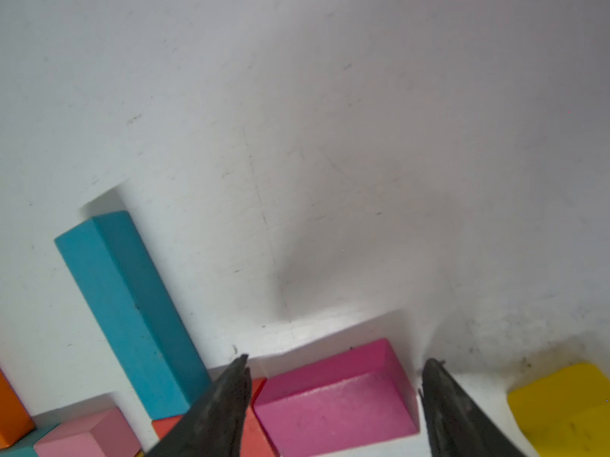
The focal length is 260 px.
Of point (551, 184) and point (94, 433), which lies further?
point (94, 433)

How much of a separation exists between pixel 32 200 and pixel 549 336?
22.6cm

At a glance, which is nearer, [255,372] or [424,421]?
[424,421]

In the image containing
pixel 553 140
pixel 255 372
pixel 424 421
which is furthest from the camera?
pixel 255 372

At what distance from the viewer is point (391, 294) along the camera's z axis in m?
0.093

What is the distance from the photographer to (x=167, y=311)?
0.122 m

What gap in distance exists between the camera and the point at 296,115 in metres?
0.088

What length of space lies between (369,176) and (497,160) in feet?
0.126

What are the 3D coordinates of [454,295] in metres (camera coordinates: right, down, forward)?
(0.053, 0.022, 0.086)

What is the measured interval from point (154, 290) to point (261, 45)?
10.3 centimetres

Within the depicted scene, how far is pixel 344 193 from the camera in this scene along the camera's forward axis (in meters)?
0.089

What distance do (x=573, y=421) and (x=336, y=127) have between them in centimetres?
11.1

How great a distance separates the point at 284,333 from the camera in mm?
111

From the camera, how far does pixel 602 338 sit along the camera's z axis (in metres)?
0.074

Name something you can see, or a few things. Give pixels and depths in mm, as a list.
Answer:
- magenta block [334,404]: 94 mm

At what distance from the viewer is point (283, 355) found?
11.4 cm

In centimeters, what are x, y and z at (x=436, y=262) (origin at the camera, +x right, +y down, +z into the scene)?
(4.6, 1.1, 8.5)

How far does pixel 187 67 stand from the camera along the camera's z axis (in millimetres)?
96
